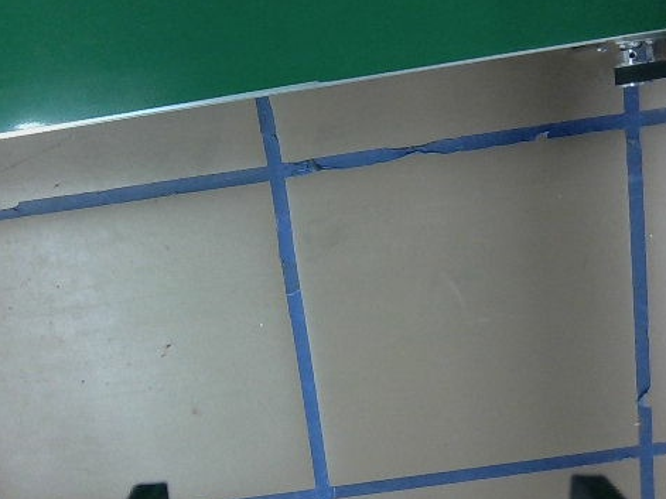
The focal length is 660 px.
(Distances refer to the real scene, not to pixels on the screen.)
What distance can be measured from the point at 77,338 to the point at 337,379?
187mm

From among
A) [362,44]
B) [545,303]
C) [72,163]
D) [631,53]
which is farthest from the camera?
[545,303]

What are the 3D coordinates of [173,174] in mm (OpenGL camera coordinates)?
(-107, 50, -439)

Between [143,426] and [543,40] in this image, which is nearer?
[543,40]

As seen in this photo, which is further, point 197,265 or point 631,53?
point 197,265

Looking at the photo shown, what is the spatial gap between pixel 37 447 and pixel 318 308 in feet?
0.76

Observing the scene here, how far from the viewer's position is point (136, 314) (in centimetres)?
45.8

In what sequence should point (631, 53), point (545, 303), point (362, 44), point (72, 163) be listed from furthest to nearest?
point (545, 303), point (72, 163), point (631, 53), point (362, 44)

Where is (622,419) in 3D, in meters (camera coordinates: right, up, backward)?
(0.212, -0.124, -0.484)

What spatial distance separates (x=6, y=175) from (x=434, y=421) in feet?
1.13

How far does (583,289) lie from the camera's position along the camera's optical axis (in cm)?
46.4

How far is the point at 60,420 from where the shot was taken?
1.551 ft

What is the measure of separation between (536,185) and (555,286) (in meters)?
0.07

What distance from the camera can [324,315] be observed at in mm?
462

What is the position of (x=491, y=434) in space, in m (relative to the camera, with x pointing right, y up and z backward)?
(0.116, -0.136, -0.484)

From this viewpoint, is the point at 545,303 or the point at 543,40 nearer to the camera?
the point at 543,40

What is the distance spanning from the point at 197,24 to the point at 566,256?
286mm

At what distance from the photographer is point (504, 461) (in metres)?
0.49

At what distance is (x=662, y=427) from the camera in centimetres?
48.6

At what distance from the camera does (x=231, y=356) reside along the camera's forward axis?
1.531 ft

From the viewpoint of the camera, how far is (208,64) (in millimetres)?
356

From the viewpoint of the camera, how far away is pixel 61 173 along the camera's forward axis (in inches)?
17.18

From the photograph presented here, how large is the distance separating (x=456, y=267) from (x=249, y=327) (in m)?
0.15
